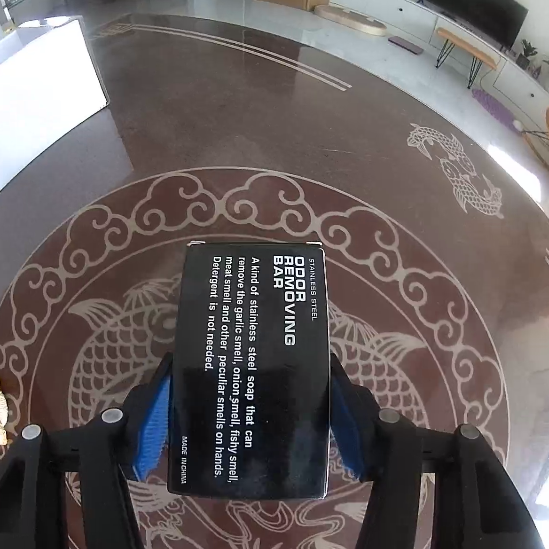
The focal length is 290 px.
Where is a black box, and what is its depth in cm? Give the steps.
Pixel: (250, 371)
Edge pixels: (172, 370), (330, 371)
Size in pixels = √((330 − 172)² + (371 − 370)²) = 158 px
True size ≈ 5.8 cm
Distance from the camera = focal length × true size / size in pixels = 290 × 5.8 / 158 = 10.6 cm
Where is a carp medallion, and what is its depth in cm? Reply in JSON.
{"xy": [384, 371], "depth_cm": 13.1}
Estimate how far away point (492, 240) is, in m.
0.162
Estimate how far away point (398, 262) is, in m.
0.153
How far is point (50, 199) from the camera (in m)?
0.169
